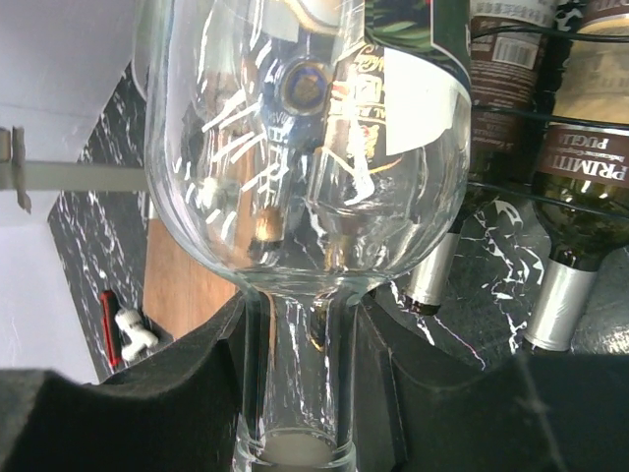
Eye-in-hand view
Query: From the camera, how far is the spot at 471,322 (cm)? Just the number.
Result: 37.2
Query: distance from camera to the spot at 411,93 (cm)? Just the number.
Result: 10.2
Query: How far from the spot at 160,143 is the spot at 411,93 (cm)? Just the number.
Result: 6.3
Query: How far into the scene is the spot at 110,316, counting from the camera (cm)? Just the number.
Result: 79.7
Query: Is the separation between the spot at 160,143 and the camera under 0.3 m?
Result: yep
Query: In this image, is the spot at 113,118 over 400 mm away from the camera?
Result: yep
